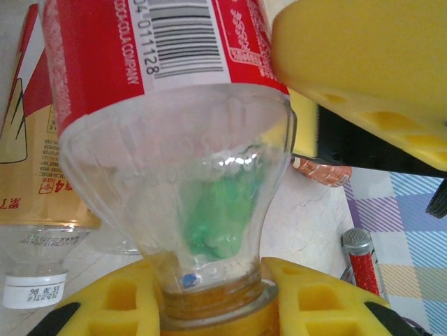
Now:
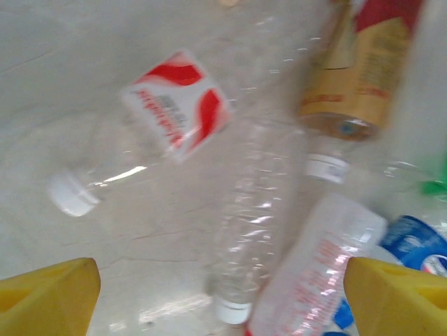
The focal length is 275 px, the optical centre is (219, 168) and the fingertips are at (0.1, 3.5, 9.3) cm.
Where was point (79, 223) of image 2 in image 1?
out of view
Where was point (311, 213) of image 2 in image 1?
out of view
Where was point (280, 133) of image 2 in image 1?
out of view
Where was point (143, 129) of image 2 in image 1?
out of view
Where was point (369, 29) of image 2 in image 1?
[41, 111]
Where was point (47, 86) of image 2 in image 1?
out of view
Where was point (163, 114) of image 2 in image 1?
out of view
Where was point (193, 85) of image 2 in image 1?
out of view
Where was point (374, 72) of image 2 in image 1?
[59, 163]
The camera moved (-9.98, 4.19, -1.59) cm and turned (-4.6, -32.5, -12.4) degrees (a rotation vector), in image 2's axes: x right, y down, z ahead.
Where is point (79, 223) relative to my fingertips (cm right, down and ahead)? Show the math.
Same point in image 1: out of view, so can't triangulate
Depth ~ 20.9 cm
Right of the camera ~ -10.8 cm
Down from the camera ~ 4.2 cm
From the fingertips = (right, down, depth) - fingertips = (-10.8, 4.2, 20.9) - (0.1, 3.5, 9.3) = (-10.9, 0.7, 11.6) cm
Between the fingers? no
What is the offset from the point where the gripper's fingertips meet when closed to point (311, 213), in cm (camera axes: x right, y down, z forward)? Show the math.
Same point in image 1: out of view, so can't triangulate
Depth ~ 22.1 cm
Right of the camera = (x - centre x) * depth / focal length = (311 - 219) * 22.1 / 275 = 7.4 cm
Down from the camera = (y - centre y) * depth / focal length = (213 - 168) * 22.1 / 275 = 3.6 cm
From the fingertips = (right, down, depth) - fingertips = (7.4, 3.6, 22.1) - (0.1, 3.5, 9.3) = (7.3, 0.1, 12.8) cm
Between the fingers? no
